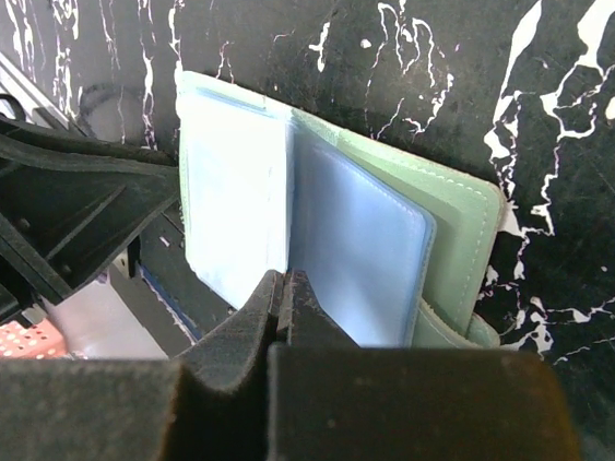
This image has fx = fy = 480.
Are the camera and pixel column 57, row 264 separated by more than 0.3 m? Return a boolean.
False

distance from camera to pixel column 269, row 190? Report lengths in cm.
18.2 cm

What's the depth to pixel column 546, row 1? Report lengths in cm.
10.5 cm

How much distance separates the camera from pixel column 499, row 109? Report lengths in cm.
12.0 cm

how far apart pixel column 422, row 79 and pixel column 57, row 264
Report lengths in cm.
17.5 cm

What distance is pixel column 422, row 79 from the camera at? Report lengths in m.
0.134 m

